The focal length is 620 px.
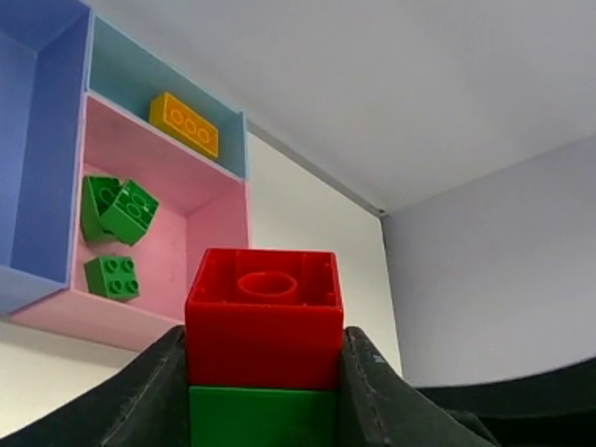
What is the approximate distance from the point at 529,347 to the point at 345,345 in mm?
729

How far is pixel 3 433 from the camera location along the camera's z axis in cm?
35.9

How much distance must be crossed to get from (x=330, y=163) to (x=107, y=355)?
48.2 cm

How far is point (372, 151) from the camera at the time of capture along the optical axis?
83.4 cm

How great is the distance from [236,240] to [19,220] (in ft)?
0.567

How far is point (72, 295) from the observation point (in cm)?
35.8

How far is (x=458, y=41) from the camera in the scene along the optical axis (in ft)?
2.196

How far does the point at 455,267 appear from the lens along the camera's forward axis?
88.5cm

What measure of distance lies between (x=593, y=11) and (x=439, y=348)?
0.456 m

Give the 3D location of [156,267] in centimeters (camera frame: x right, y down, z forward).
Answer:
(-11.9, 3.7, 51.2)

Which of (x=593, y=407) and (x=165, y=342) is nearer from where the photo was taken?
(x=165, y=342)

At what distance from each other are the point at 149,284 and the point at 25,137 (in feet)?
0.479

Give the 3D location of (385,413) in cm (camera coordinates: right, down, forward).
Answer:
(1.3, 2.8, 9.0)

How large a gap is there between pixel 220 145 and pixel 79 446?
0.503 meters

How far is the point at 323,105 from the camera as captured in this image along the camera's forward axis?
2.451 feet

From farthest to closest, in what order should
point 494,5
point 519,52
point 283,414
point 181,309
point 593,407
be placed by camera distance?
point 519,52 → point 494,5 → point 181,309 → point 593,407 → point 283,414

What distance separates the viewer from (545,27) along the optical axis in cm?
66.0

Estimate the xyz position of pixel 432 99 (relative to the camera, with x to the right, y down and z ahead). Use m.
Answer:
(0.160, -0.147, 0.751)

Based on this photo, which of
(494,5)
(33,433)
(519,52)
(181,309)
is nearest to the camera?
(33,433)

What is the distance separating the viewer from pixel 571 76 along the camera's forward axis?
0.729 meters

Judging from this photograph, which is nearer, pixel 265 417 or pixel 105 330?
pixel 265 417

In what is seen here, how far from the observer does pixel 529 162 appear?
0.874m

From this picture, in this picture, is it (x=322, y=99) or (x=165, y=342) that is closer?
(x=165, y=342)
